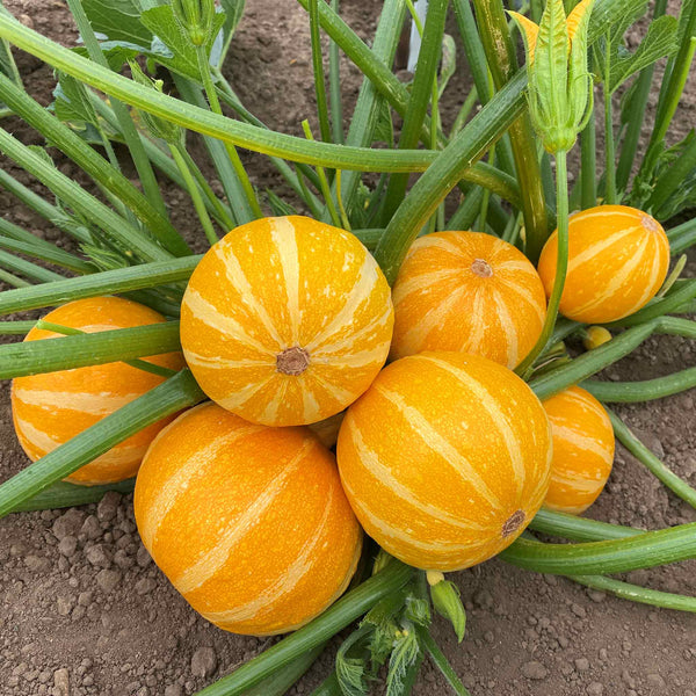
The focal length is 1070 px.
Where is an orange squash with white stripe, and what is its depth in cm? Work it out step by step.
Location: (246, 520)
Opposite edges: (162, 432), (327, 606)
Size in pixels = √((327 - 162)² + (606 - 432)²) = 240 px
True size ≈ 17.1 cm
Depth = focal length · true size / size in pixels = 1070 · 17.1 / 240 = 76.2 cm
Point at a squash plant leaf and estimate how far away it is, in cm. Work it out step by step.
Location: (644, 51)
Opposite edges: (608, 81), (676, 23)
Size in pixels = √((676 - 608)² + (81 - 23)²) = 89 px
True size ≈ 7.4 cm
Depth = focal length · true size / size in pixels = 1070 · 7.4 / 89 = 89.0 cm
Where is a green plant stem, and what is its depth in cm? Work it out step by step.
Location: (559, 266)
Opposite edges: (527, 372), (564, 152)
Size in pixels = √((564 - 527)² + (372 - 152)²) = 223 px
True size ≈ 14.7 cm
Depth = focal length · true size / size in pixels = 1070 · 14.7 / 223 = 70.5 cm
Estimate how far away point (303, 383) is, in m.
0.721
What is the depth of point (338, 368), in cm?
72.6
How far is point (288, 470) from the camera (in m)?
0.769
